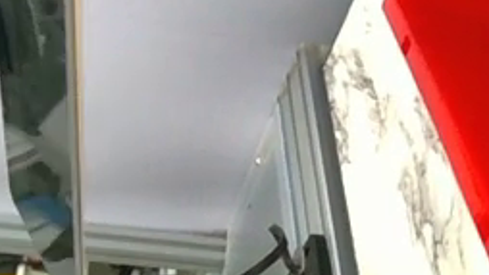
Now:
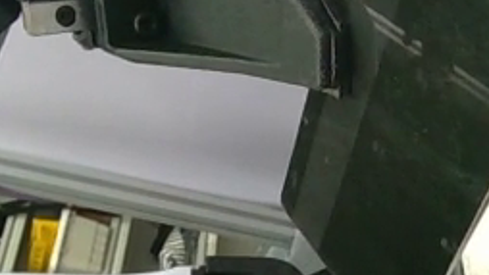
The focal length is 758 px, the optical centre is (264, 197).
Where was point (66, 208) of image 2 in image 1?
[19, 263]
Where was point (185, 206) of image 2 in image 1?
[114, 242]
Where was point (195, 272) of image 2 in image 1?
out of view
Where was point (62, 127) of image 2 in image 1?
out of view
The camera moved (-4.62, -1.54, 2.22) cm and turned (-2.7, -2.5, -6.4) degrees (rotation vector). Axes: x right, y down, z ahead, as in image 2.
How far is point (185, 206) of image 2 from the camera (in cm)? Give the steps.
Match in image 1: (114, 242)
Lens distortion: small
Without the rotation = (114, 242) rotated by (2.7, 2.5, 6.4) degrees = (146, 191)
Disparity in x = 146 - 185 = -39 px
Pixels from centre = 146 - 264 = -118 px
Depth = (focal length * move right - pixels from centre * move ahead) / disparity = (758 * (-4.62) - (-118) * 2.22) / (-39) = (-3501.96 - (-261.96)) / (-39) = -3240 / (-39) = 83.1 cm
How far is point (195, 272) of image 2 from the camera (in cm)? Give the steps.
Match in image 1: out of view, so can't triangulate
Estimated depth ~ 47.4 cm
